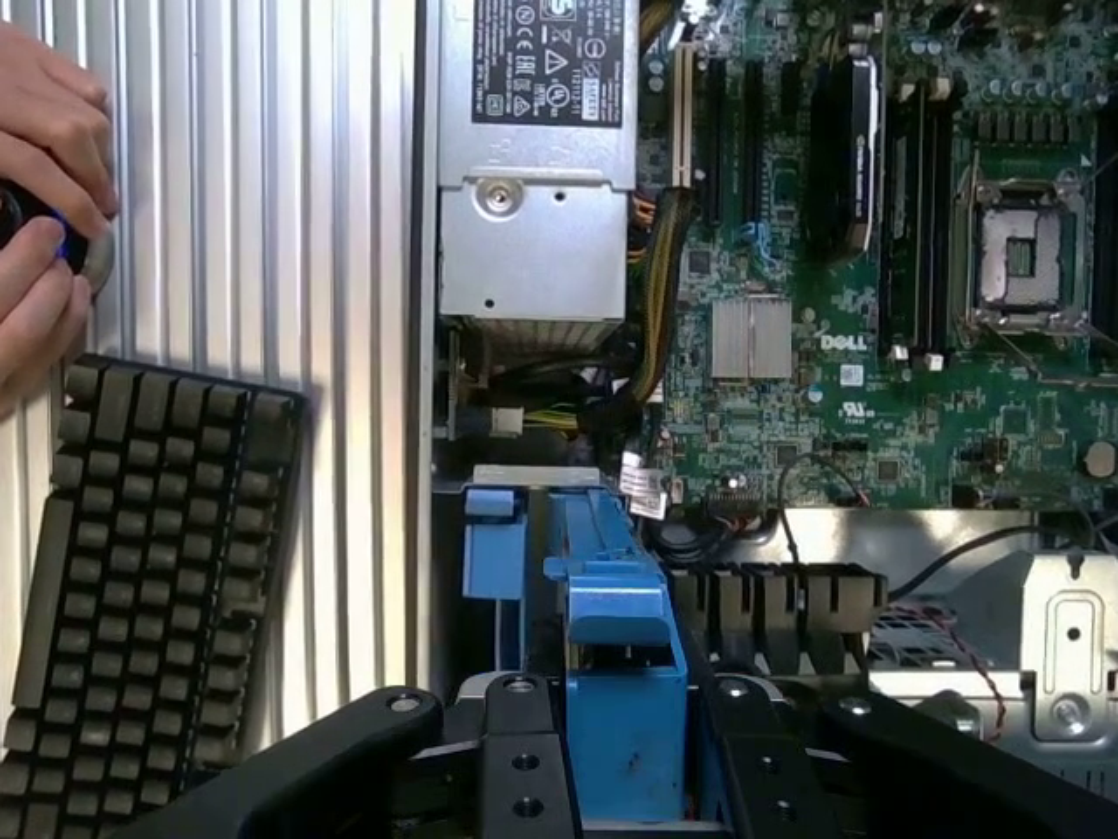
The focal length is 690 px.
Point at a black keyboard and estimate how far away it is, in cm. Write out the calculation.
Position in the image: (168, 506)
Endpoints: (32, 594), (260, 634)
Span in pixels = sqrt((260 - 32)^2 + (634 - 594)^2) = 231 px
Real span ≈ 12.0 cm
Depth = focal length * real span / span in pixels = 690 * 12.0 / 231 = 35.8 cm
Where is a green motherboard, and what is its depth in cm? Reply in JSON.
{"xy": [930, 348], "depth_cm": 37.1}
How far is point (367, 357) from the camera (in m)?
0.400
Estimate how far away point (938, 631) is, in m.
0.363
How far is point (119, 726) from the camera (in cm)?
36.5
